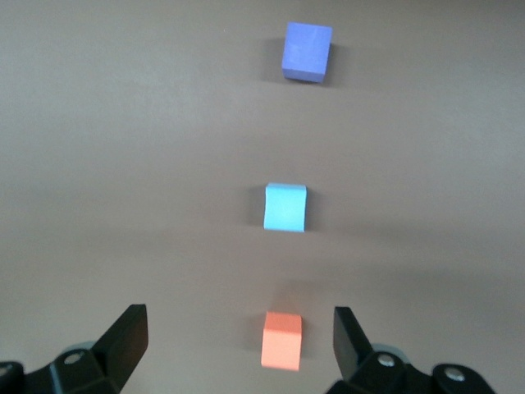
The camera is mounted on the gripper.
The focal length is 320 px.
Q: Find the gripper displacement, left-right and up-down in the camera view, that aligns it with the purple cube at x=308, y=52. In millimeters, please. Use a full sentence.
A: Getting the TCP in line with the purple cube at x=308, y=52 takes 73 millimeters to the right and 226 millimeters up.
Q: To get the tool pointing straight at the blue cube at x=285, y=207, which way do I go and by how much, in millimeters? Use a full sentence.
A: Pointing the fingers straight at the blue cube at x=285, y=207 calls for a shift of 45 millimeters to the right and 12 millimeters up.
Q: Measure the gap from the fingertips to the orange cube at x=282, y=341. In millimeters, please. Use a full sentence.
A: From the end effector fingertips to the orange cube at x=282, y=341 it is 381 millimeters.
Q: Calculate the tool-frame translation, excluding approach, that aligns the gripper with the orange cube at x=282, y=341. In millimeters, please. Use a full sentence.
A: In gripper coordinates, pointing the fingers straight at the orange cube at x=282, y=341 calls for a shift of 42 millimeters to the right and 206 millimeters down.
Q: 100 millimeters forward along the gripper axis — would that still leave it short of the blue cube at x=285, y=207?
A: yep
